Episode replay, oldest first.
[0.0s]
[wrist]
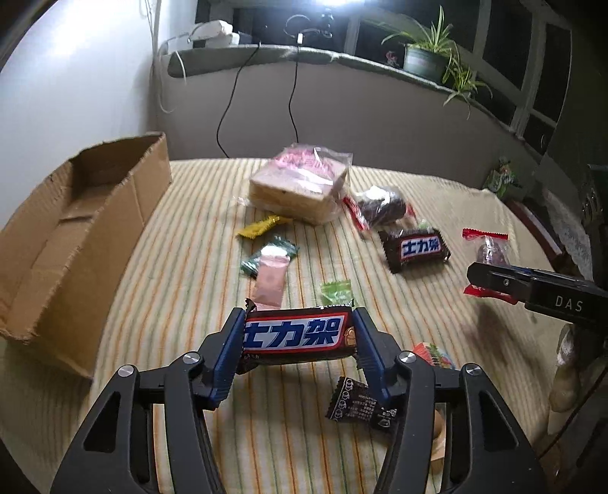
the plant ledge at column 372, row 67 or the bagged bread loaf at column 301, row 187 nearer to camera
the bagged bread loaf
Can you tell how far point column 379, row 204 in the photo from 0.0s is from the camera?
about 8.8 inches
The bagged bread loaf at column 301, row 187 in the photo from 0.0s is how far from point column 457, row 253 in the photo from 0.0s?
about 7.3 inches
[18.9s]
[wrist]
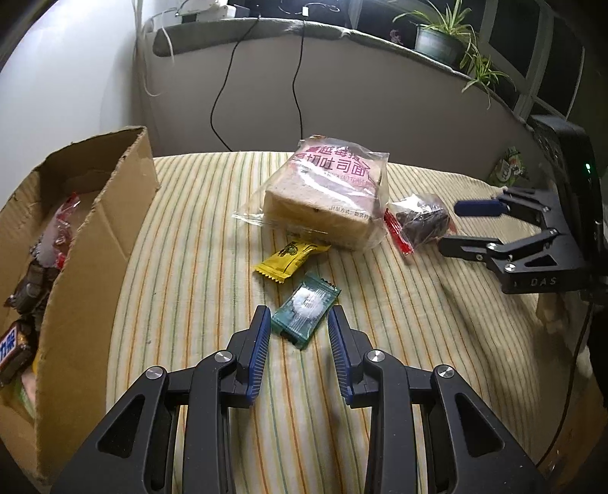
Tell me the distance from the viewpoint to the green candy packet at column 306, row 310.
about 5.2 inches
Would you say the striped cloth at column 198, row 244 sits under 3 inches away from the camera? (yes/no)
no
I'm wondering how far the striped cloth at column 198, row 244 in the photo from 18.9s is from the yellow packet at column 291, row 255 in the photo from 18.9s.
about 2.7 inches
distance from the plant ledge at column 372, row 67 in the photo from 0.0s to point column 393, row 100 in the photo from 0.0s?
about 4.4 inches
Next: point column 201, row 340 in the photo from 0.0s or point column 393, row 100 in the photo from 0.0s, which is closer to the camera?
point column 201, row 340 in the photo from 0.0s
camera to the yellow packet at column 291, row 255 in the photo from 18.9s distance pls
about 5.8 inches
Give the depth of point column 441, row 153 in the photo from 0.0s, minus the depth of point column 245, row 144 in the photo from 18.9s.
4.2 inches
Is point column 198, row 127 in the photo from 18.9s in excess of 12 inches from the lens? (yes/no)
yes
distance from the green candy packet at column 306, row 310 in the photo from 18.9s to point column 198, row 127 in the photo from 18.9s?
about 20.3 inches
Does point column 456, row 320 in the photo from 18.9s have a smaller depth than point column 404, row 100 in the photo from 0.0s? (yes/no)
yes
